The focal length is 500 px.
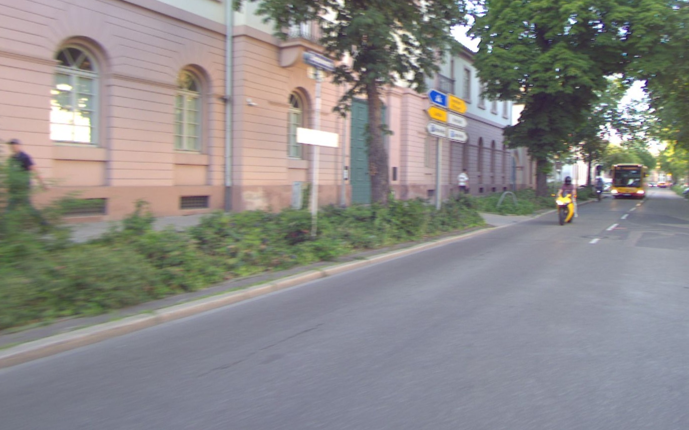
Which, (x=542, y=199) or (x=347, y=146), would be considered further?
(x=542, y=199)

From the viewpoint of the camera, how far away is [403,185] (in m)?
24.3

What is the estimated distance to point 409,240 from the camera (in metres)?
11.4

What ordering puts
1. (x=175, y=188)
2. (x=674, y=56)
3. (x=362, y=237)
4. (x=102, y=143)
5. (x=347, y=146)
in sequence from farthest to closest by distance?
(x=674, y=56) > (x=347, y=146) > (x=175, y=188) > (x=102, y=143) > (x=362, y=237)

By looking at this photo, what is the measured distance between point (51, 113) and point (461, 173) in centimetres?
2047

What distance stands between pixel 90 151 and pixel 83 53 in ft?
7.42

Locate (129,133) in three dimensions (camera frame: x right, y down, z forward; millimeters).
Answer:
(-5318, -1964, 12723)

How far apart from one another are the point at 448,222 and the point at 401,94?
36.4 feet

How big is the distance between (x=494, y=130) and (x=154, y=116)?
2953cm

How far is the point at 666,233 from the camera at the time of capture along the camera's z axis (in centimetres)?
1354

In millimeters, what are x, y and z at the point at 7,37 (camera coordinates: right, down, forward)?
(-6794, -3473, 10412)

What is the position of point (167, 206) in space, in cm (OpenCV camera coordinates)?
(-467, -25, 1368)

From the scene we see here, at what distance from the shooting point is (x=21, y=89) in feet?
35.0

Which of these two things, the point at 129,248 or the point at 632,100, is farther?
the point at 632,100

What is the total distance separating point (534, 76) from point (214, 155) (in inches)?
729

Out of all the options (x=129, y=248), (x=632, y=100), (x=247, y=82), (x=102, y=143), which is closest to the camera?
(x=129, y=248)

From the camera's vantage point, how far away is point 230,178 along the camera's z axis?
15.4 m

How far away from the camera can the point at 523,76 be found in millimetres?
22681

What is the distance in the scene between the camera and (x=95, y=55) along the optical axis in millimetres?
12227

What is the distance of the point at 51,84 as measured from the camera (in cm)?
1114

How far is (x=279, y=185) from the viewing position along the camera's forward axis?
53.8 feet

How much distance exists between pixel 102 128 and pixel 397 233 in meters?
7.52

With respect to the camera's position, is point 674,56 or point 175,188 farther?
point 674,56
